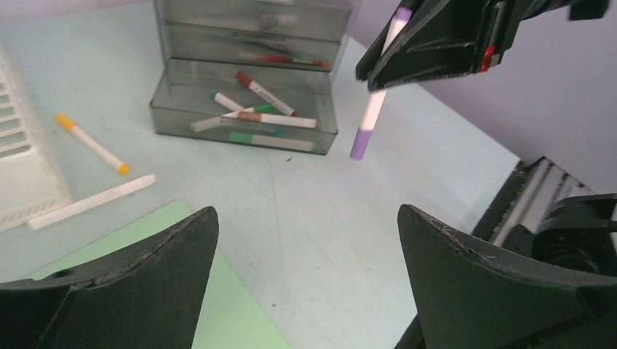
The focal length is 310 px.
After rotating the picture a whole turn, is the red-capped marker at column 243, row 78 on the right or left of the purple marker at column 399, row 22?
Left.
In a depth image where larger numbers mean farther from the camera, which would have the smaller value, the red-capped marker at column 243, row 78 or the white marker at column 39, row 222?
The white marker.
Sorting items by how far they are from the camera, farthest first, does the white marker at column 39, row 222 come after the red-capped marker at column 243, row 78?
Yes.
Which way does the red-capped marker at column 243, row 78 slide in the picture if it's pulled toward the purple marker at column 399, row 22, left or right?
Right.
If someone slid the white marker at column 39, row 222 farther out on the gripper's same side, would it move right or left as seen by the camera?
Left.
